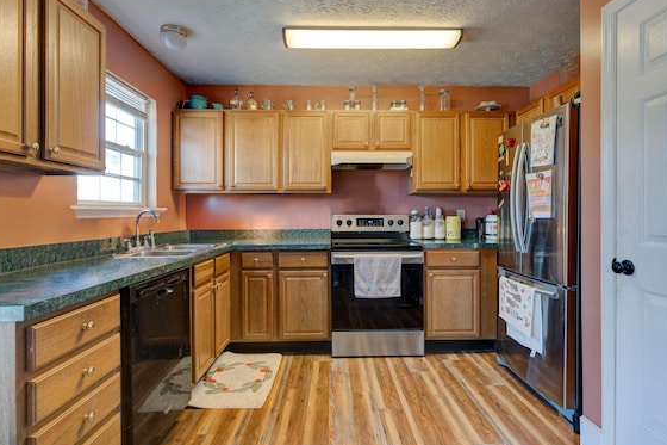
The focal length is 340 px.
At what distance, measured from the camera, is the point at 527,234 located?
220 centimetres

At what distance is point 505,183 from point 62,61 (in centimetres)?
265

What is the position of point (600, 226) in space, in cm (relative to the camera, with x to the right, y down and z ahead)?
(125, 2, 155)

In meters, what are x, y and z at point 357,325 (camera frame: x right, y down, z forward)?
(0.21, 0.87, 2.91)

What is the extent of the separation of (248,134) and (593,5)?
8.69 feet

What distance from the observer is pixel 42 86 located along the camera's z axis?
144cm

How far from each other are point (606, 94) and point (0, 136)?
8.00ft

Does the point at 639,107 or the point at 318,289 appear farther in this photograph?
the point at 318,289

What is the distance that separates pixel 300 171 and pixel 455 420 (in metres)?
2.32

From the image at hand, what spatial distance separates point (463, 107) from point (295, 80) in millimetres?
1746

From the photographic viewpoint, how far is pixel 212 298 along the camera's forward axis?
257cm

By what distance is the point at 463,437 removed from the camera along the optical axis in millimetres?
1809

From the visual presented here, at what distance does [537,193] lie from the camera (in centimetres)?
207

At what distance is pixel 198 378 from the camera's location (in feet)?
7.56

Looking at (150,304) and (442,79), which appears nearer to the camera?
(150,304)

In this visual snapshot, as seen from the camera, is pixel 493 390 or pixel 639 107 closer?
pixel 639 107

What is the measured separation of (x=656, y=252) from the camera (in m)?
1.28

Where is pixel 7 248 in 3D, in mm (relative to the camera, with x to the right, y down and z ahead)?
(-1481, 119, 1643)

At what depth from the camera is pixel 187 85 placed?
352cm

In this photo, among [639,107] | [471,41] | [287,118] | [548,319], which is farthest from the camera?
[287,118]

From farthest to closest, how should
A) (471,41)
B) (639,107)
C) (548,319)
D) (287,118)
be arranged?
(287,118), (471,41), (548,319), (639,107)

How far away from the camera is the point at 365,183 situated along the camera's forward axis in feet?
11.8

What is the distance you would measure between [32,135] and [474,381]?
9.34ft
